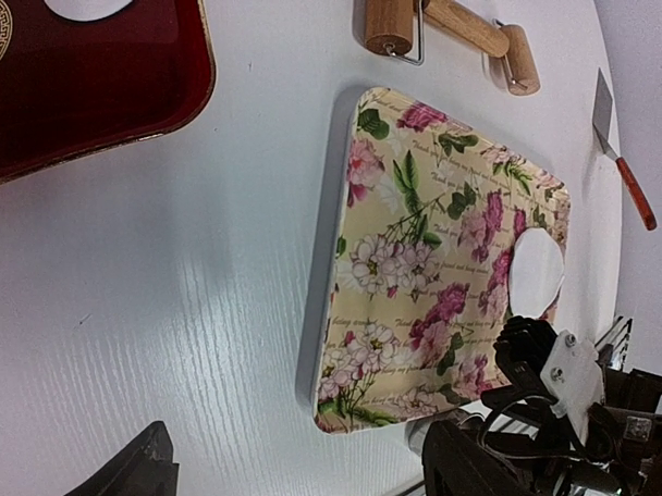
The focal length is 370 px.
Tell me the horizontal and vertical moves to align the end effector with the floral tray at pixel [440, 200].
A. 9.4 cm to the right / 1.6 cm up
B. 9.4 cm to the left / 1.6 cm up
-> A.
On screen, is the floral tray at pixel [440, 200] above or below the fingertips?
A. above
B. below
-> A.
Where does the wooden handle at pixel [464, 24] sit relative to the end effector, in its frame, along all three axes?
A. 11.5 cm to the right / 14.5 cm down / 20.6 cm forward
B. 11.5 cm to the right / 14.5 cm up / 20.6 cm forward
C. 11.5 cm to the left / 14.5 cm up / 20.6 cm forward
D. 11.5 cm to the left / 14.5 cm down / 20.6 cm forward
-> B.
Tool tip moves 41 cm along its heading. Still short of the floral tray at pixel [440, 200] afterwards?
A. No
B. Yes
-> A.
